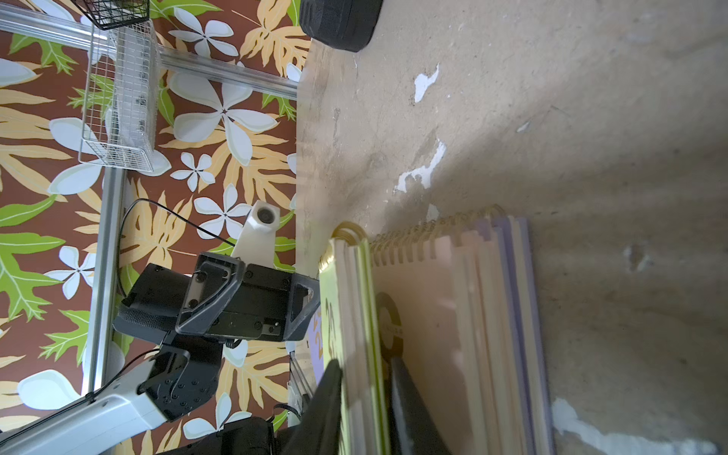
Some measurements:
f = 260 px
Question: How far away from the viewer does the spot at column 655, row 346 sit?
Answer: around 3.4 inches

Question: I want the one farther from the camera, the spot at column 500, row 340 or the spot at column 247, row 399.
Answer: the spot at column 247, row 399

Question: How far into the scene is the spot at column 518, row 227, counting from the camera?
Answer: around 4.8 inches

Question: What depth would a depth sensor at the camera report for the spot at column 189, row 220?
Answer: around 25.7 inches

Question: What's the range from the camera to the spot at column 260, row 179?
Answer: around 29.0 inches

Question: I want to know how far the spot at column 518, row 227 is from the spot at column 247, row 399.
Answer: around 30.8 inches

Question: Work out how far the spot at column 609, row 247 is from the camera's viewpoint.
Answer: around 3.8 inches

